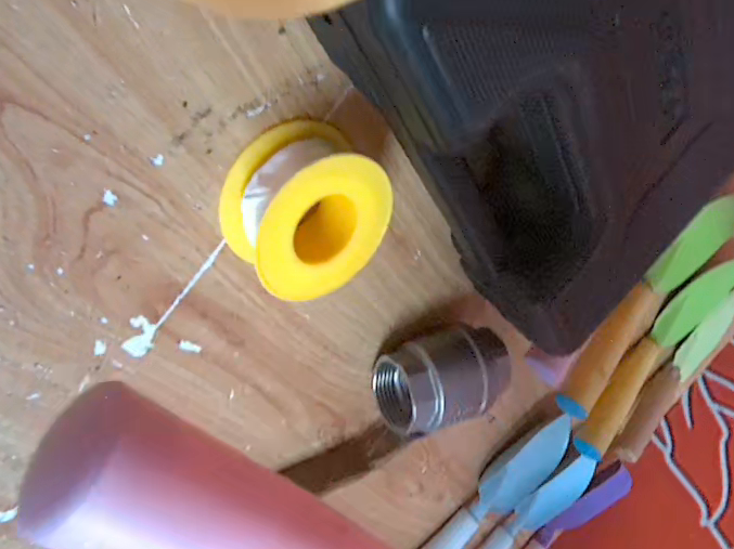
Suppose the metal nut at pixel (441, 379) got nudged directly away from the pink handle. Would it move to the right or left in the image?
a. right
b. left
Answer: a
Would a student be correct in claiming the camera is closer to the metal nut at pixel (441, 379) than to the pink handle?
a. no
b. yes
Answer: a
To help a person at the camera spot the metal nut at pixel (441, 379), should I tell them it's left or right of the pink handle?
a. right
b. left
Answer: a
